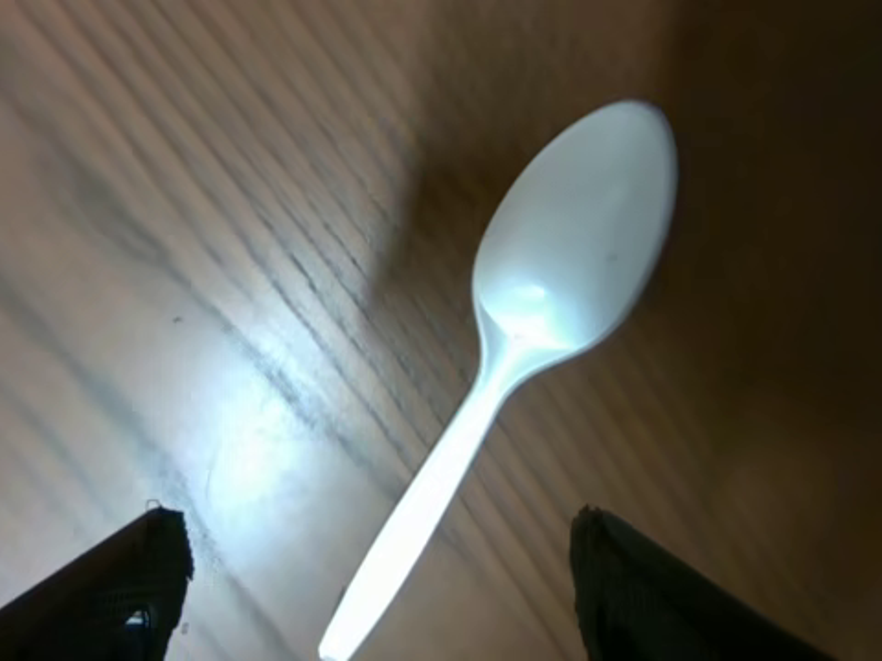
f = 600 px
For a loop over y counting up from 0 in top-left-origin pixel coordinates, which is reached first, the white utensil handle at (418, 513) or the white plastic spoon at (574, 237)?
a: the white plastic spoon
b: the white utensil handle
a
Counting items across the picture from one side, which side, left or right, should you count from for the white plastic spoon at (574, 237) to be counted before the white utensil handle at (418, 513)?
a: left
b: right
b
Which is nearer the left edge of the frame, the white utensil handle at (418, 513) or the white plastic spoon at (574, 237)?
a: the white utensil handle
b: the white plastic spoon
a
